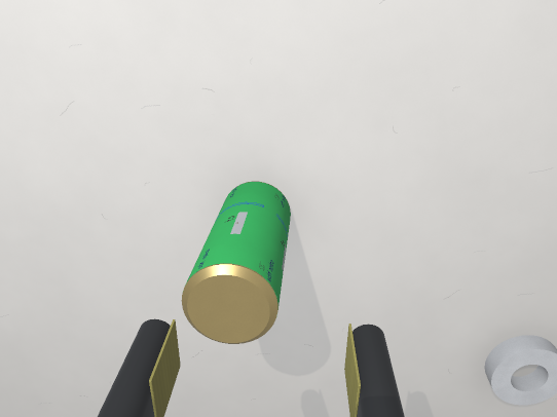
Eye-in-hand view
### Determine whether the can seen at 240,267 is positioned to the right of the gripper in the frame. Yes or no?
No

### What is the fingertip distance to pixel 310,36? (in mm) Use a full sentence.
The distance from the fingertips to pixel 310,36 is 227 mm.

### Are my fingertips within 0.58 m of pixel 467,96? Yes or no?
Yes

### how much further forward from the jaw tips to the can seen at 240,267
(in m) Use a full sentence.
The gripper's remaining advance to be level with the can seen at 240,267 is 0.08 m.

